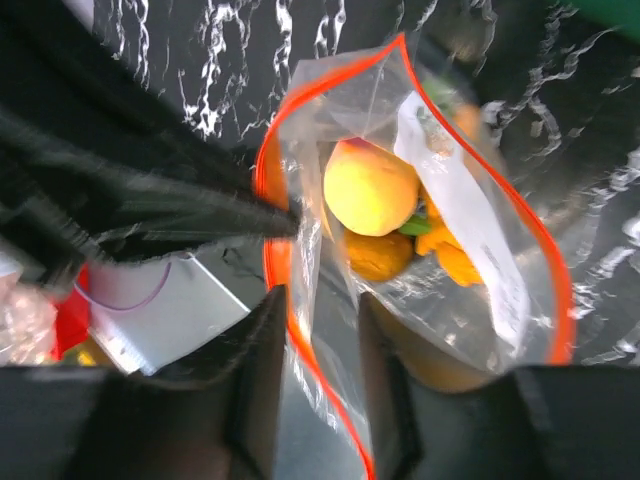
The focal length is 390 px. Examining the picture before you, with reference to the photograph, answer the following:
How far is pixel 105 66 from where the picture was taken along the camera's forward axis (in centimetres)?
12.3

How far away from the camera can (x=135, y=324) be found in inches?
29.71

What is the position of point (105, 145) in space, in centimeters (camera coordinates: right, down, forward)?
(-6.7, -3.0, 11.9)

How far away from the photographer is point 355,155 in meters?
0.291

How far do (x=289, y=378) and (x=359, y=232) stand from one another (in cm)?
29.2

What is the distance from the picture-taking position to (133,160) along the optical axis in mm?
125

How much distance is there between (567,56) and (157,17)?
44.1 centimetres

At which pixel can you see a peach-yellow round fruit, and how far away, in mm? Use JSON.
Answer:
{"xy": [369, 186], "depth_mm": 291}

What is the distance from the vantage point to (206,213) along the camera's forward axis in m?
0.150

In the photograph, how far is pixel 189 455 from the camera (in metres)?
0.051

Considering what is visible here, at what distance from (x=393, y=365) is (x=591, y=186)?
0.268 m

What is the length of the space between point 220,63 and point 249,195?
34.6 cm

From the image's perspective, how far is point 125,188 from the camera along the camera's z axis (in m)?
0.136

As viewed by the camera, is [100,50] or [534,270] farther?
[534,270]

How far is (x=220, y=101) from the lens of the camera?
1.470ft

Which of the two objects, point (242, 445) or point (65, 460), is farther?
point (242, 445)

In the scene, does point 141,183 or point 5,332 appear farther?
point 5,332

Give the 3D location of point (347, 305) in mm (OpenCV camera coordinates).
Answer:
(26, 67, 430)
